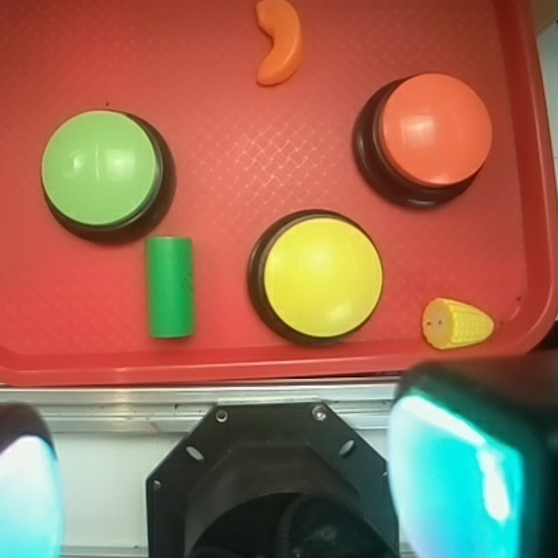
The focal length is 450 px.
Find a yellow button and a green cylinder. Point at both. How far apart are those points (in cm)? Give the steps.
Yellow button: pixel (317, 278), depth ≈ 27.3 cm
Green cylinder: pixel (171, 286), depth ≈ 28.0 cm
Gap in the image plane ≈ 8.9 cm
Depth gap = 28.0 - 27.3 = 0.7 cm
Straight-line distance = sqrt(gap in the image plane^2 + depth gap^2) = sqrt(8.9^2 + 0.7^2) = 8.9 cm
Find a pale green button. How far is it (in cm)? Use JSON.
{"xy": [101, 174], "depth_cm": 28.1}
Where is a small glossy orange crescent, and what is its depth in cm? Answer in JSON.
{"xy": [279, 40], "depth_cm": 30.2}
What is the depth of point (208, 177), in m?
0.305
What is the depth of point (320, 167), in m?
0.306
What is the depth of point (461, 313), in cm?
28.3
